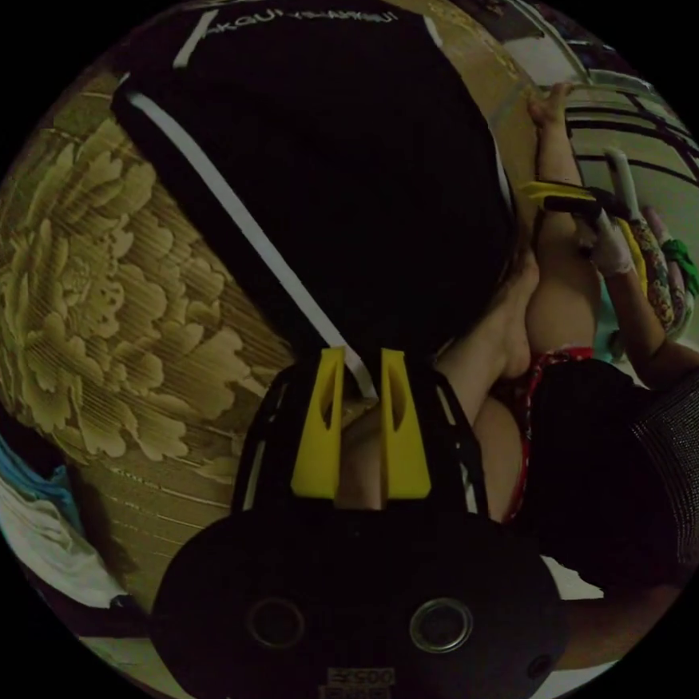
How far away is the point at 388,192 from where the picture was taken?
0.195 m

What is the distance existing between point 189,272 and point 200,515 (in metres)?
0.288

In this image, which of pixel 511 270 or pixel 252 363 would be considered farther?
pixel 511 270

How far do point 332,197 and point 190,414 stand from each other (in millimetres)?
239

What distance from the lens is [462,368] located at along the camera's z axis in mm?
296

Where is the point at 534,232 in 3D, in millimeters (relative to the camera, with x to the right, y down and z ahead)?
(443, -299, 391)

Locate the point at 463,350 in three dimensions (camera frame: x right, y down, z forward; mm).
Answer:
(170, -1, 310)

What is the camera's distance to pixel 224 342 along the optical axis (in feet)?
0.601

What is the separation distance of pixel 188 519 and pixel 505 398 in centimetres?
53.7

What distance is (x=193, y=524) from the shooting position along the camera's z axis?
0.657ft

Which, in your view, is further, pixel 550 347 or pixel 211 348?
pixel 550 347

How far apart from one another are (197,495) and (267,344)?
20.9 centimetres

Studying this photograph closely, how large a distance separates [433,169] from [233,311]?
0.870 ft

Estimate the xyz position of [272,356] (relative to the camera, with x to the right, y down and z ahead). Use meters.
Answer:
(-0.073, 0.006, 0.208)

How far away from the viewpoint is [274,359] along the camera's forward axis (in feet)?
0.686

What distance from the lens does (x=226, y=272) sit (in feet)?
0.556

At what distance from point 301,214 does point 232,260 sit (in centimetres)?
6.9

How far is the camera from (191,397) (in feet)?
0.589

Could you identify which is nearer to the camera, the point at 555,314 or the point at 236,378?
the point at 236,378

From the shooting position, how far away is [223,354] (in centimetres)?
18.6

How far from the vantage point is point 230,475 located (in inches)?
8.54
